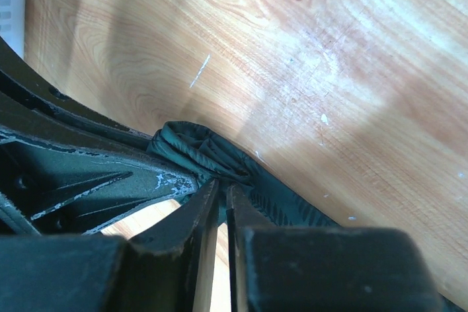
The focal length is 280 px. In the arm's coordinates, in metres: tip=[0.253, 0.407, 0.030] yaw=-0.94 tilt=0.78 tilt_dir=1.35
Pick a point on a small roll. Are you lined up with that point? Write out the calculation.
Small roll: at (194, 148)
Where the gripper would land if lowered straight down: (222, 185)
Gap right in the image ~ -0.016 m
Gap up in the image ~ 0.018 m
Image right, in the arm's axes = (cos(yaw), sin(yaw)) = (cos(-0.94), sin(-0.94)) = (0.590, -0.808)
Image up, in the arm's axes = (-sin(yaw), cos(yaw)) = (0.808, 0.590)
Move = gap right * image right + gap up * image up = -0.016 * (0.590, -0.808) + 0.018 * (0.808, 0.590) = (0.005, 0.024) m
New position = tip + move = (0.253, 0.407) + (0.005, 0.024) = (0.258, 0.431) m
Length of the move = sqrt(0.005**2 + 0.024**2) = 0.025 m
Lined up (within 0.02 m)? 0.025 >= 0.02, so no
